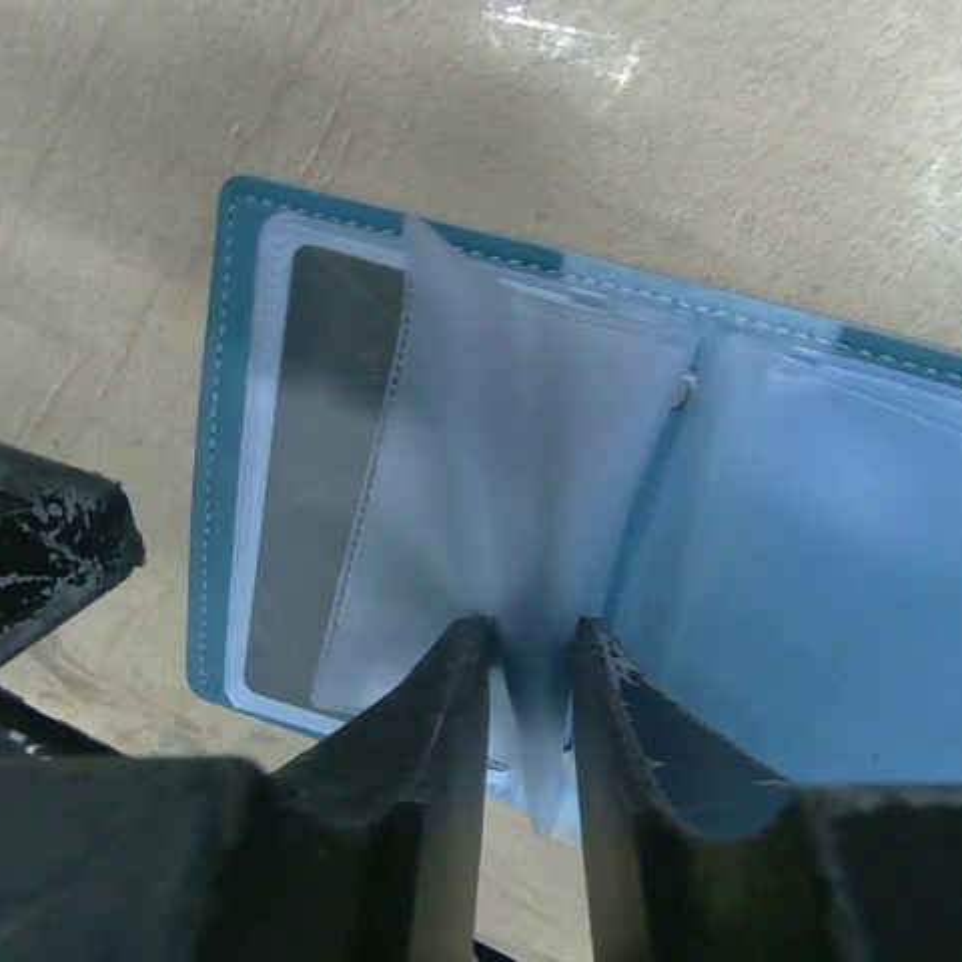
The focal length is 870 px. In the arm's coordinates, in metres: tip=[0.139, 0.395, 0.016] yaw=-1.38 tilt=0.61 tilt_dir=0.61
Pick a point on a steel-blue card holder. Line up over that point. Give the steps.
Steel-blue card holder: pixel (305, 245)
Going straight down, the gripper lands at: (532, 647)
Offset right in the image ~ -0.040 m
Offset up in the image ~ 0.066 m
Image right, in the arm's axes = (cos(yaw), sin(yaw)) = (cos(-1.38), sin(-1.38)) = (0.190, -0.982)
Image up, in the arm's axes = (-sin(yaw), cos(yaw)) = (0.982, 0.190)
Move = offset right * image right + offset up * image up = -0.040 * (0.190, -0.982) + 0.066 * (0.982, 0.190) = (0.057, 0.052) m
New position = tip + move = (0.139, 0.395) + (0.057, 0.052) = (0.196, 0.447) m
Length of the move = sqrt(0.057**2 + 0.052**2) = 0.077 m
Lined up before the move (within 0.02 m)? 0.077 >= 0.02, so no
